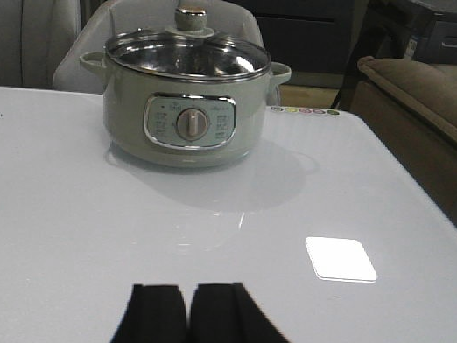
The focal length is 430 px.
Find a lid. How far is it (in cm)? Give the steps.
Pixel: (189, 52)
Opposite edges: (106, 45), (255, 45)
Span in pixels = 255 - 106 = 149 px
True span ≈ 22.5 cm
Distance from the camera = focal length × true span / span in pixels = 430 × 22.5 / 149 = 64.9 cm
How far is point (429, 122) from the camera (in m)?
1.237
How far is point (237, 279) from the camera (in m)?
0.439
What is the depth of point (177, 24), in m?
0.603
